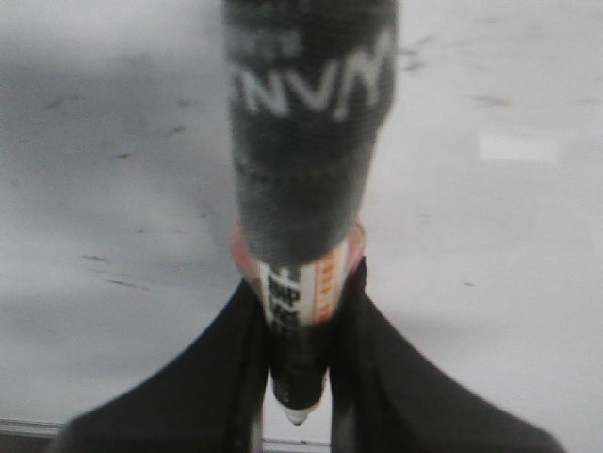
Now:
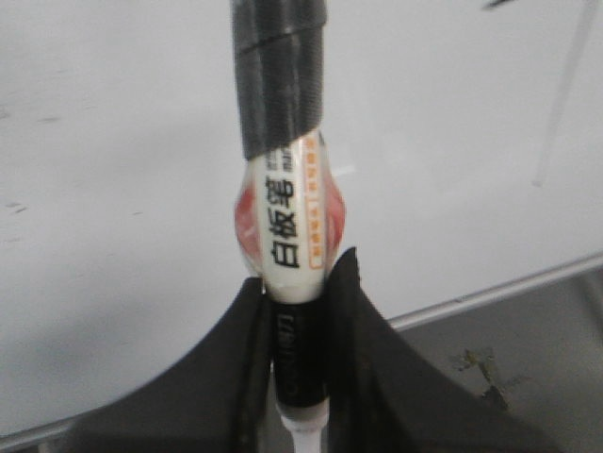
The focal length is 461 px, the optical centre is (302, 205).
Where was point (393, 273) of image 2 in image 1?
out of view
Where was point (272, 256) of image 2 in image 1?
moved
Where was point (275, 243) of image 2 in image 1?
moved
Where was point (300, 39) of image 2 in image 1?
moved
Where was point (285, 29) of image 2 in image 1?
moved
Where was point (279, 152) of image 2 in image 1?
moved
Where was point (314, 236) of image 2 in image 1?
moved
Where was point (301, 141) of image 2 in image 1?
moved
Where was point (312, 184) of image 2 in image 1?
moved
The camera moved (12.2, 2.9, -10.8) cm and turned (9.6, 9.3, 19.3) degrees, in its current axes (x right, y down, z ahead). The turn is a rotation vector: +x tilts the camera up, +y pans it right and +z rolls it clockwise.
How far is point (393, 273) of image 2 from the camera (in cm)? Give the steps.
In image 1: out of view, so can't triangulate
Depth by eye ≈ 34.2 cm
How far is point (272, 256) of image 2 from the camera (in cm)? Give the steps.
In image 1: it moved, so can't triangulate
Depth by eye ≈ 9.8 cm
